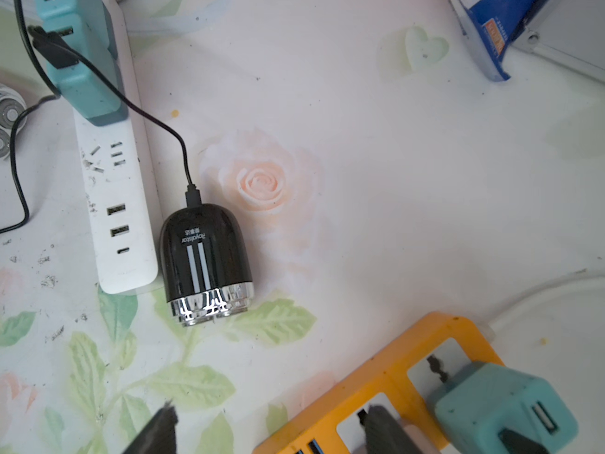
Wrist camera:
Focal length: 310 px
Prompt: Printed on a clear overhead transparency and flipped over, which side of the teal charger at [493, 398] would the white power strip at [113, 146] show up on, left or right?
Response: right

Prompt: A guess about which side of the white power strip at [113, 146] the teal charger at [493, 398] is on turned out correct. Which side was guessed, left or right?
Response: right

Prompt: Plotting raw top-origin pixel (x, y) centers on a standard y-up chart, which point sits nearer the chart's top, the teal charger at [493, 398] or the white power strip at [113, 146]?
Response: the teal charger

